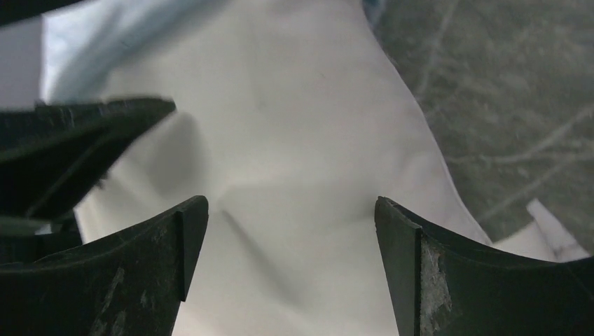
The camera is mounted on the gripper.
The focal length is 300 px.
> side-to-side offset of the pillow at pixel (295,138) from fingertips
0.2cm right
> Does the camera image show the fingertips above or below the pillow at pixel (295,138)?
Below
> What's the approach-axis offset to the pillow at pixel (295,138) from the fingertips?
Roughly 2.8cm
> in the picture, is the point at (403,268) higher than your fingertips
No
